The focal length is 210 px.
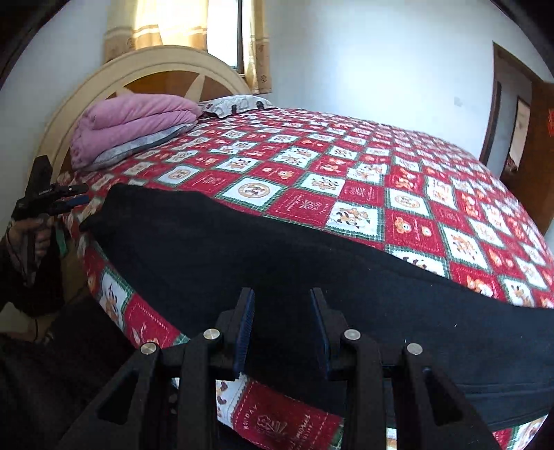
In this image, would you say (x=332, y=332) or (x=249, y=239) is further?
(x=249, y=239)

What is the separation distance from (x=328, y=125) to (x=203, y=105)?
2.548ft

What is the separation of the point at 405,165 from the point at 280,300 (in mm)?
536

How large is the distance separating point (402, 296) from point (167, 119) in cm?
94.1

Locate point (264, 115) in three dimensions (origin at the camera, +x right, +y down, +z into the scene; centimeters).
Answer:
(-8.7, -69.8, 106.9)

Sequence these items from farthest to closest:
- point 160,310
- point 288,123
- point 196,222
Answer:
point 288,123 → point 196,222 → point 160,310

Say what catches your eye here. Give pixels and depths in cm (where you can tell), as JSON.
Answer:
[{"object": "red patchwork quilt", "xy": [346, 180], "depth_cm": 42.0}, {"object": "patterned pillow", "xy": [235, 104], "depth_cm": 108.4}, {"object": "folded pink duvet", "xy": [128, 125], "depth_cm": 54.7}, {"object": "cream headboard", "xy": [114, 76]}, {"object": "black pants", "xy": [277, 256], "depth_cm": 22.8}]

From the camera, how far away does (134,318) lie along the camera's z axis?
202 millimetres

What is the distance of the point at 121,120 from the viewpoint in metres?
0.514

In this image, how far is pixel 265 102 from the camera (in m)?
1.305

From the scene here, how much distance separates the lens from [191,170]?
43.3cm

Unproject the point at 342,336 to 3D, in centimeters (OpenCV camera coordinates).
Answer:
(2.5, 3.9, 7.4)

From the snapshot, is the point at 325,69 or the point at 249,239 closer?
the point at 249,239

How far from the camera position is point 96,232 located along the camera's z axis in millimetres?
282

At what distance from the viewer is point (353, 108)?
1931 millimetres

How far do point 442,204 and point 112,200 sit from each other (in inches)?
27.04

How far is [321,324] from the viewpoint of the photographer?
0.085 m

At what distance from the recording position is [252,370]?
0.156 meters
